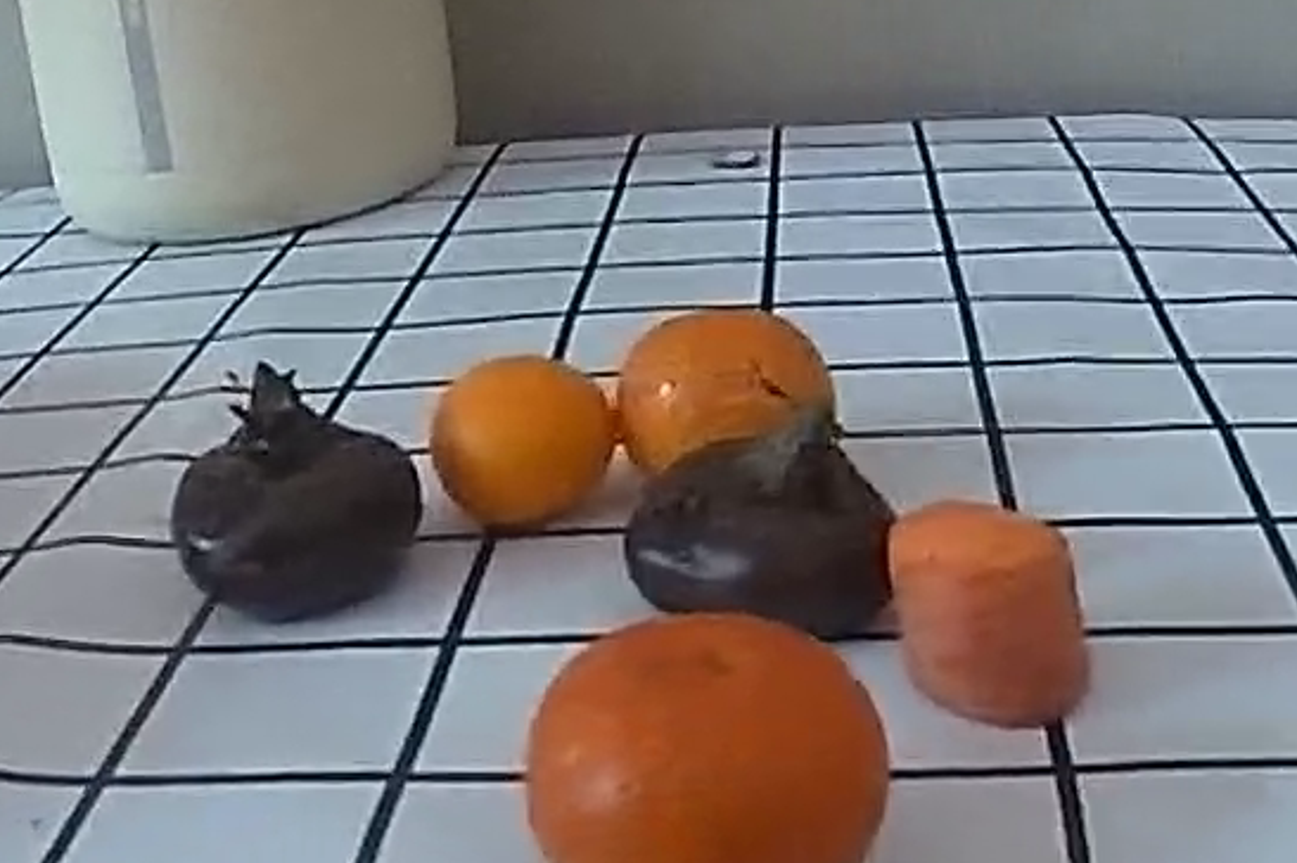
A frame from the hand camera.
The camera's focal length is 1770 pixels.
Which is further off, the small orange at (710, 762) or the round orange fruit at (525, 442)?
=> The round orange fruit
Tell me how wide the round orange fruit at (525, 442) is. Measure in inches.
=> 1.3 inches
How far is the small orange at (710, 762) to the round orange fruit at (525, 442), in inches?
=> 5.0 inches
